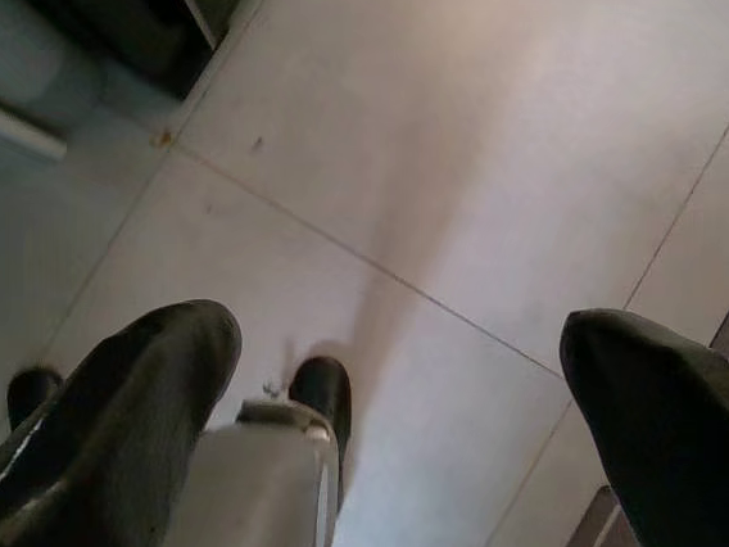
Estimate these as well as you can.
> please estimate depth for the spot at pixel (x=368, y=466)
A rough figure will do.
0.62 m
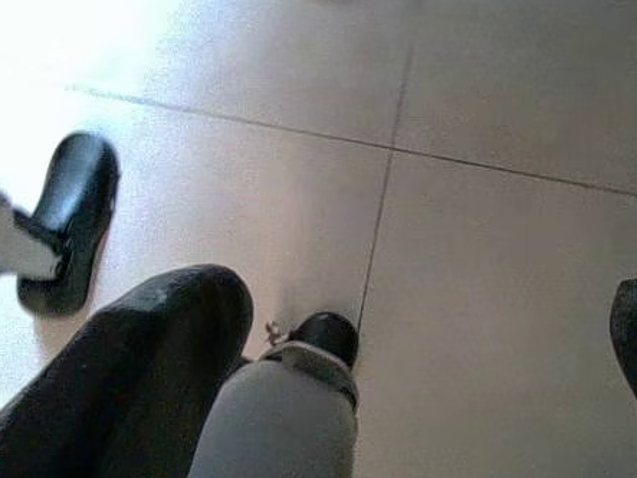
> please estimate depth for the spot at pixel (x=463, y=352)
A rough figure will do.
0.58 m
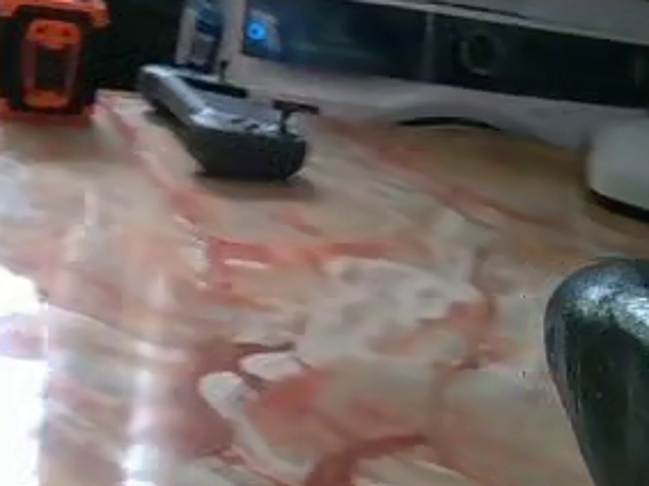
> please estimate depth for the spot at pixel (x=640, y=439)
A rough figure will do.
0.09 m
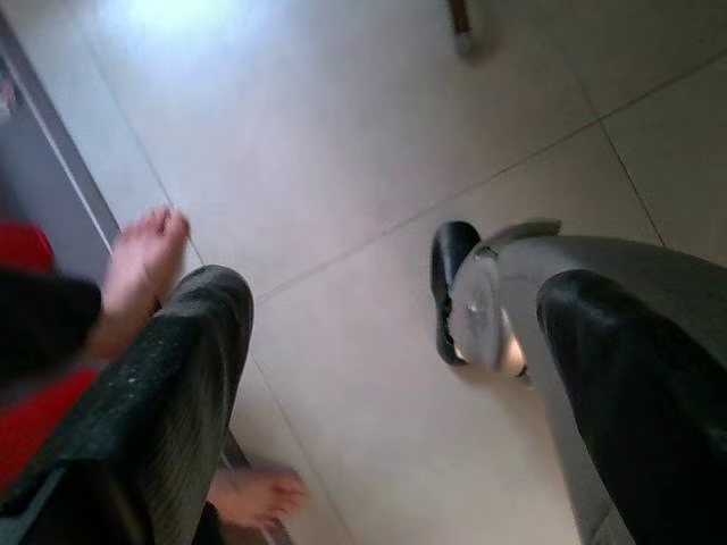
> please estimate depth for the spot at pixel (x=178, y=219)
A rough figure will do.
0.62 m
